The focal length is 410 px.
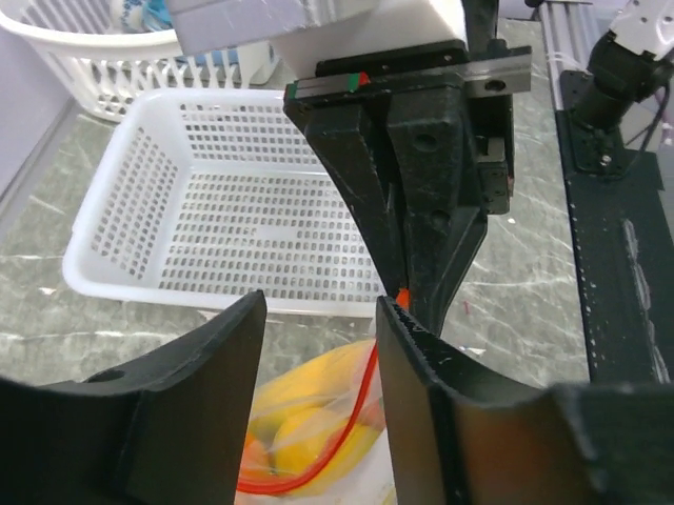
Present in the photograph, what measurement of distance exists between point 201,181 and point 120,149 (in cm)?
11.8

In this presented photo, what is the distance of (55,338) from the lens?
452mm

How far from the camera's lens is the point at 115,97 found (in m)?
0.554

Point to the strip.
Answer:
(360, 401)

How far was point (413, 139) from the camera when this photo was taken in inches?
4.88

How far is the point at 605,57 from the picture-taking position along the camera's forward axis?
491 mm

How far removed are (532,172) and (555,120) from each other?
0.112 m

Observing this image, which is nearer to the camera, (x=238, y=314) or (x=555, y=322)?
(x=238, y=314)

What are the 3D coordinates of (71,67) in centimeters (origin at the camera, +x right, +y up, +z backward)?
(-31.9, 22.6, -49.1)

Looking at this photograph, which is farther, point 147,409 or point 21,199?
point 21,199

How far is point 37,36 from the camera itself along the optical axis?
17.51 inches

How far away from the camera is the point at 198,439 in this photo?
83 millimetres

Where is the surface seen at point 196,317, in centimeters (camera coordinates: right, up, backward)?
(-15.6, -7.0, -46.2)

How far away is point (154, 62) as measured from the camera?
483 mm

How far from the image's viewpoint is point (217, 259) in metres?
0.496

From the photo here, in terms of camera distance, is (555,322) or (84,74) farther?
(84,74)

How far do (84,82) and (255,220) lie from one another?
0.280 meters

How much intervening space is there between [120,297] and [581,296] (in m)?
0.487
